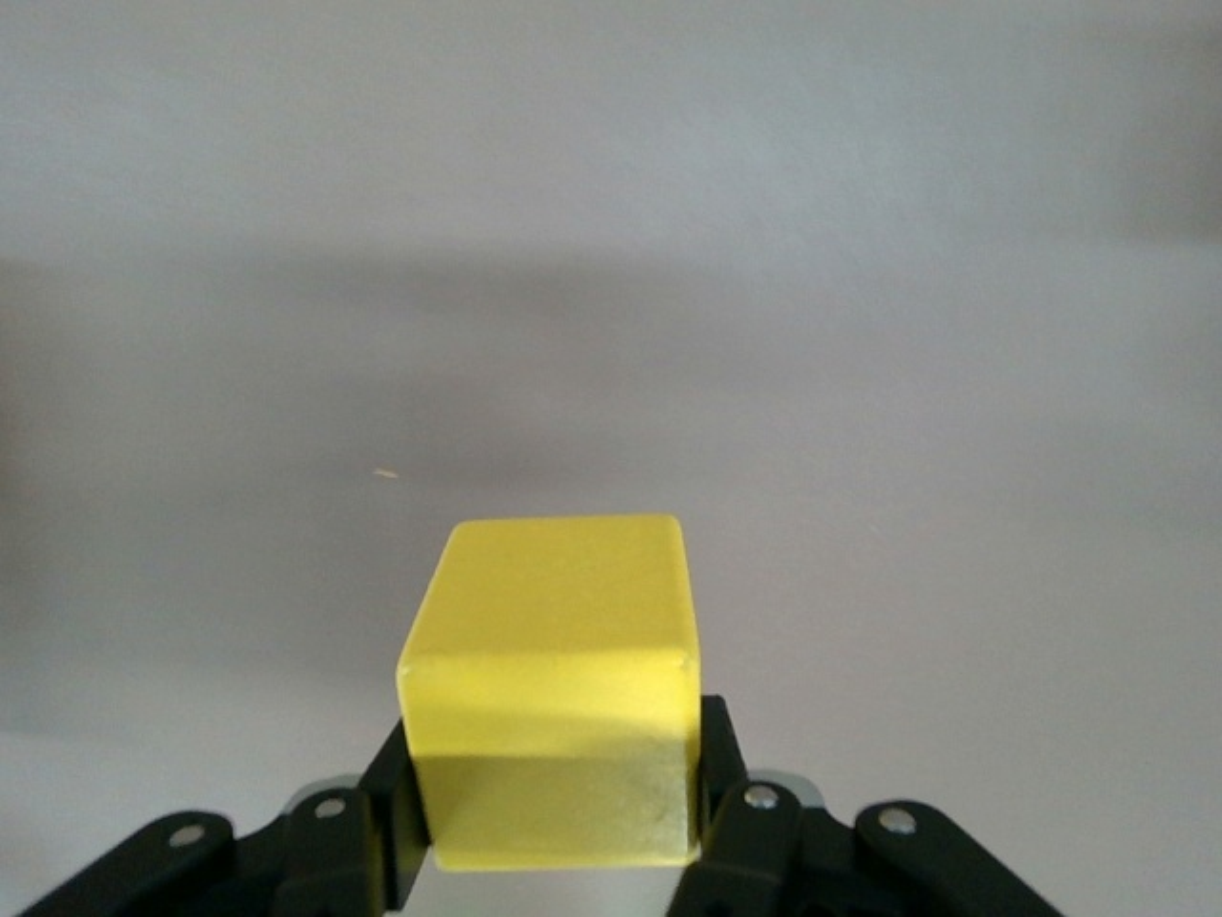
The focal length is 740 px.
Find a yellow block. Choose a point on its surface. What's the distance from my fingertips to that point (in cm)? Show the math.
Where the fingertips would meet: at (567, 730), depth ≈ 16.4 cm
Yellow block: at (548, 663), depth ≈ 11.6 cm
Ahead = object depth - fingertip depth = 11.6 - 16.4 = -4.8 cm
Right of the fingertips ≈ 0.0 cm
Down from the fingertips ≈ -2.8 cm
Total distance = √(ahead² + right² + down²) = √((-4.8)² + 0.0² + (-2.8)²) = 5.6 cm
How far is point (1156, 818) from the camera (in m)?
0.523
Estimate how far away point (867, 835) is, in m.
0.104
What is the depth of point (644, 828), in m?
0.123
